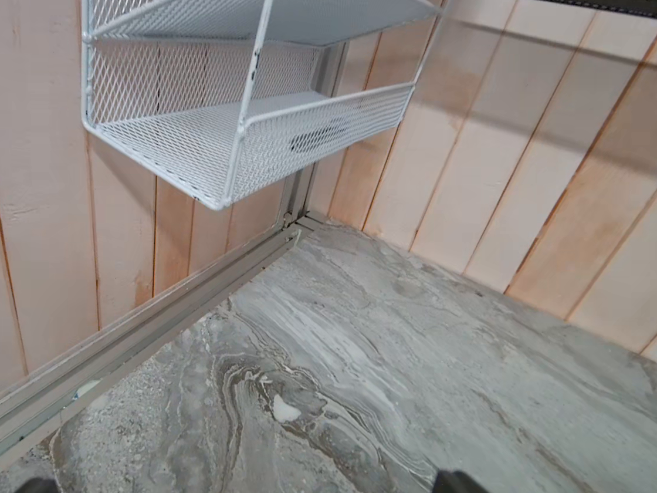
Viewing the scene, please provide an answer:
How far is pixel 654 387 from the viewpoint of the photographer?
429 millimetres

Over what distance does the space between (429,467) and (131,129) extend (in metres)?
0.290

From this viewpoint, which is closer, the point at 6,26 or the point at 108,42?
the point at 6,26

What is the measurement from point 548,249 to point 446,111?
7.16 inches

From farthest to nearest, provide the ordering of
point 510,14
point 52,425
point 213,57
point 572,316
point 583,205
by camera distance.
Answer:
1. point 572,316
2. point 583,205
3. point 510,14
4. point 213,57
5. point 52,425

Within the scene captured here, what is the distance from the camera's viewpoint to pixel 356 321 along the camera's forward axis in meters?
0.381

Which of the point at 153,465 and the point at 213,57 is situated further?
the point at 213,57

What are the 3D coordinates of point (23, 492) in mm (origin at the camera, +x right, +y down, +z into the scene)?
(-64, 49, 71)

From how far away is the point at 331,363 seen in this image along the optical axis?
32.4 cm

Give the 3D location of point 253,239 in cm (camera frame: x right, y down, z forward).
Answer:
(-9.7, -0.8, 48.6)

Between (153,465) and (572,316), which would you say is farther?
(572,316)

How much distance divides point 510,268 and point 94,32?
0.479m

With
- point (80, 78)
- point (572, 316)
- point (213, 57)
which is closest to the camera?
point (80, 78)

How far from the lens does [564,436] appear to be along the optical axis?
33.6 centimetres

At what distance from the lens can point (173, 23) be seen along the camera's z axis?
230 millimetres

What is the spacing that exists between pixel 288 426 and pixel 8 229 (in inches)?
8.85

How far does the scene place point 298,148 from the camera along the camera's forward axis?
255mm

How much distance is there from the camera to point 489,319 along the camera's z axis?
1.475 feet

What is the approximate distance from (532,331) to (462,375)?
0.131 m

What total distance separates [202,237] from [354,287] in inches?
6.73

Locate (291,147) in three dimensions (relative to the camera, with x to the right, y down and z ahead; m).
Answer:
(-0.025, -0.056, 0.244)

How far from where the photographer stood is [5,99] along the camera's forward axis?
0.198 m

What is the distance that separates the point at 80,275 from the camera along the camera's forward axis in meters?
0.291
